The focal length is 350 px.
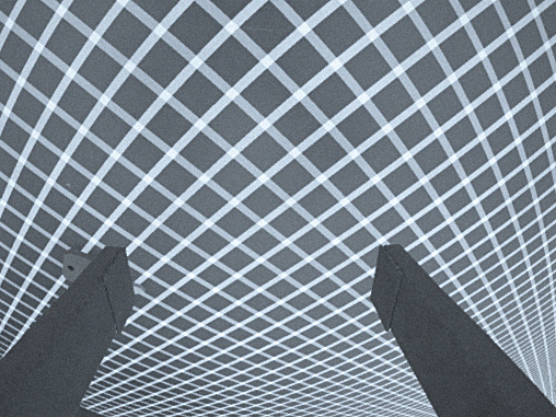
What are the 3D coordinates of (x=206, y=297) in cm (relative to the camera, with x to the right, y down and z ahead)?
(-3.8, 4.7, 17.6)

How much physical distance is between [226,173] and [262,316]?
9.7cm

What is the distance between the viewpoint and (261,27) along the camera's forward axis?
0.097 m

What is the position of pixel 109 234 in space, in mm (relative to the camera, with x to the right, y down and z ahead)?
(-77, 12, 145)

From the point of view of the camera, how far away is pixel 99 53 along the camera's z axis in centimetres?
9.6

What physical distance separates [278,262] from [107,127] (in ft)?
0.317

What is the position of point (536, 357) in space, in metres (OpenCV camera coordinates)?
(0.326, 0.186, 0.320)

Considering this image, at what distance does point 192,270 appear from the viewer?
162 mm

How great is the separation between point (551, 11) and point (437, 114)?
0.070m

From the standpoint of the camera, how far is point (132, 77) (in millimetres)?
103

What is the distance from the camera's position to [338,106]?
4.56 inches

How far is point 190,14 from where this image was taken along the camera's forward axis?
0.092 meters

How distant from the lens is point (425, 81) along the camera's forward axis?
11.1cm

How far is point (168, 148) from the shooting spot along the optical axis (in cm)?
12.1

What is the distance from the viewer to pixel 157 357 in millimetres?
219
